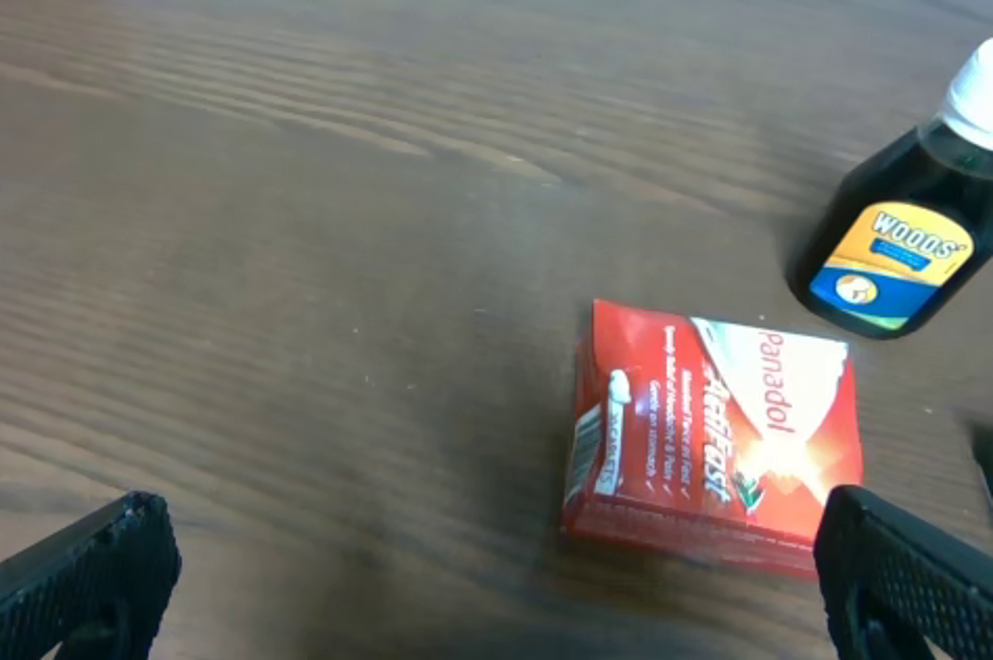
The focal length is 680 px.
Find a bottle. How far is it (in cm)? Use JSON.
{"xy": [908, 234], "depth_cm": 22.2}
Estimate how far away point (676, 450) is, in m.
0.194
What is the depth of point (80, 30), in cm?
36.7
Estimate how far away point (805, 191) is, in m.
0.313
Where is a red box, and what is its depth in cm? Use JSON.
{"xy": [718, 437], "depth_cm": 19.7}
